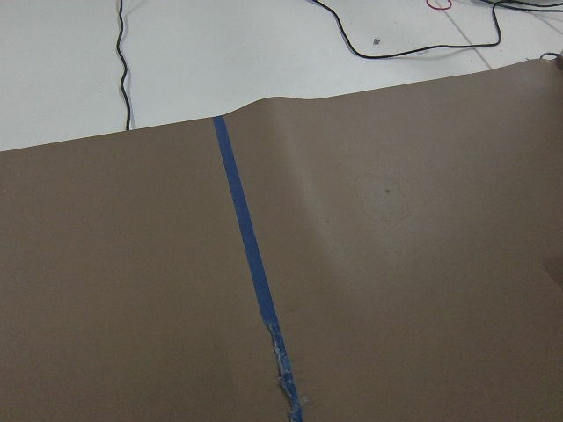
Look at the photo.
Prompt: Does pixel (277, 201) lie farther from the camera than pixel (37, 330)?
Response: Yes

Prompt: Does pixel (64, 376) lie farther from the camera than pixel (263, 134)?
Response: No

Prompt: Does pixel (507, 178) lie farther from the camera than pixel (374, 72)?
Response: No

